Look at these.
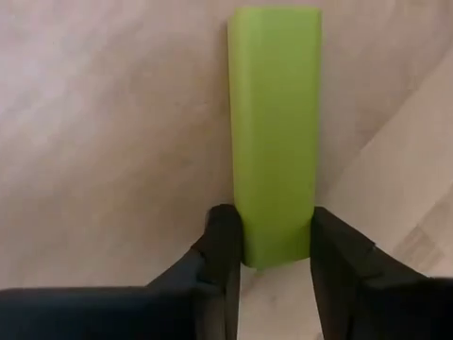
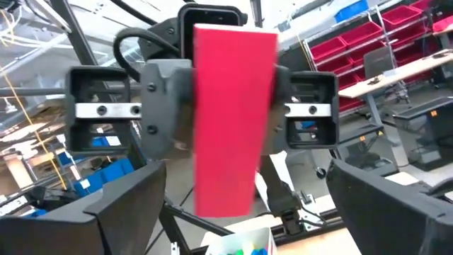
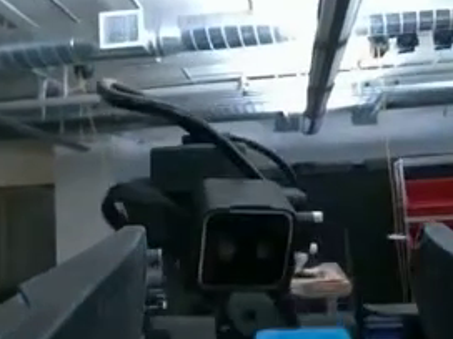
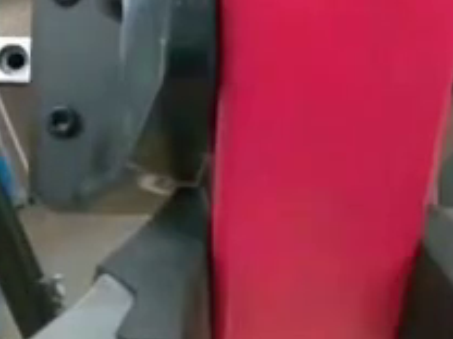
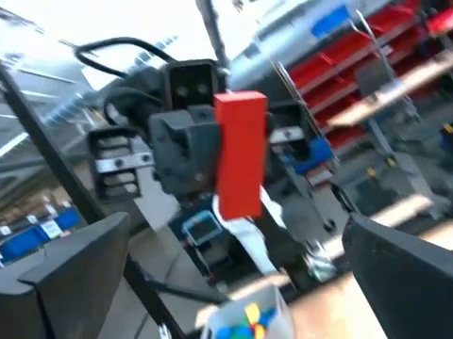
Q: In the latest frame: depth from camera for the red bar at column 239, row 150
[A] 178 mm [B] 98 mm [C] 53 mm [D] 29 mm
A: A
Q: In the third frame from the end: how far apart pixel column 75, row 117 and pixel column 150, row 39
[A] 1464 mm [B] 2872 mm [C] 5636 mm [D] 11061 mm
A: A
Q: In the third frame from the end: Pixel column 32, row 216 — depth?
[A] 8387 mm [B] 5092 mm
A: B
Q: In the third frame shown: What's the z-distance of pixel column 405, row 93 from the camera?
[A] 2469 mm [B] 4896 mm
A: B
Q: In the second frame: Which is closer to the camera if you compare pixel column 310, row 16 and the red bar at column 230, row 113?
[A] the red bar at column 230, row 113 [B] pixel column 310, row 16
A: A
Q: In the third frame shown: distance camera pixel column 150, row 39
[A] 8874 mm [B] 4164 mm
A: B
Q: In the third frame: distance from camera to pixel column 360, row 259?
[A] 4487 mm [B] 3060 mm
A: A
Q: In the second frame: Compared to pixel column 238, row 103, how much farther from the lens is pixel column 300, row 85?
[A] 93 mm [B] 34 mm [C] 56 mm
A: A
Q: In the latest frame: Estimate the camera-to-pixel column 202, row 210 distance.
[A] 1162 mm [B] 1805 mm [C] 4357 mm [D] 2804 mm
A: D
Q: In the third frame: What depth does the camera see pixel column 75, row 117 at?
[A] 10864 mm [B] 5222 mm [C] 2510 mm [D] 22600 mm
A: B
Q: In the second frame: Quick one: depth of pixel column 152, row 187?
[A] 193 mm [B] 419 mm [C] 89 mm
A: C
